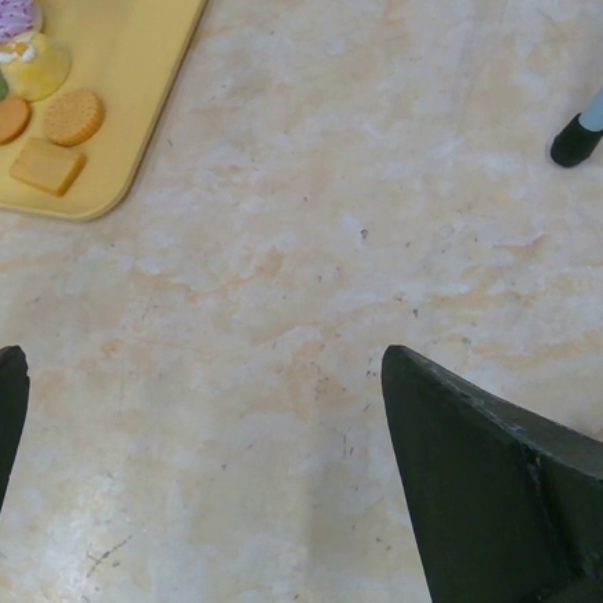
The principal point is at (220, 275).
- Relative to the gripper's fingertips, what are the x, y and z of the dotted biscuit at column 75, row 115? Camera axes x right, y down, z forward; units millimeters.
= (-104, -140, 297)
